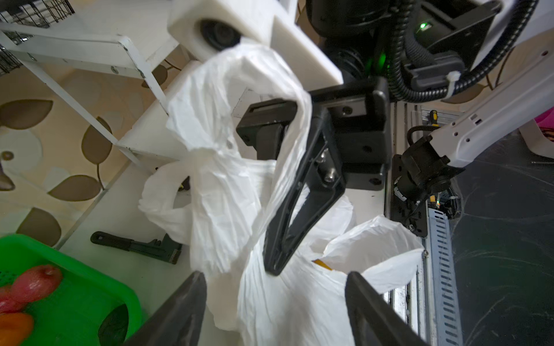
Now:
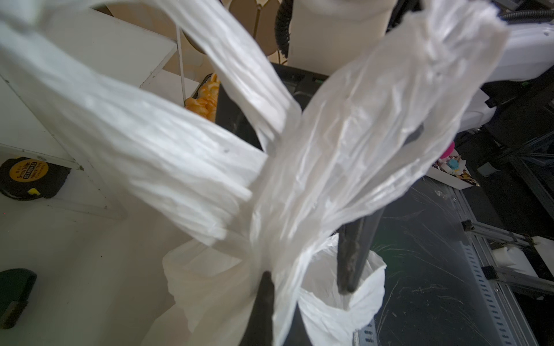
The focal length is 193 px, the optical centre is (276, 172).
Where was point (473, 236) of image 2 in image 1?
out of view
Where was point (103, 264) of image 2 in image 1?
hidden
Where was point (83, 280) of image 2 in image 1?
hidden
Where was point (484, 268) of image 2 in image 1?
out of view
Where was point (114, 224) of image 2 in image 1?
hidden
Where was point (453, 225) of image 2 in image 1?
out of view
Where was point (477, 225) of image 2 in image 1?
out of view
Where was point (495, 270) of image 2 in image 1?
out of view
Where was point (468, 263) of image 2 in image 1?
out of view
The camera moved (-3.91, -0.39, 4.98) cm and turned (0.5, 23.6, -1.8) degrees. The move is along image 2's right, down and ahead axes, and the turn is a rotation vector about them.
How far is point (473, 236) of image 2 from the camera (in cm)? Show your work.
In image 1: out of view, so can't triangulate
Depth by eye ≈ 58.8 cm
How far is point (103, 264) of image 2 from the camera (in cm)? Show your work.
In image 1: hidden, so can't triangulate
Depth by eye ≈ 30.0 cm
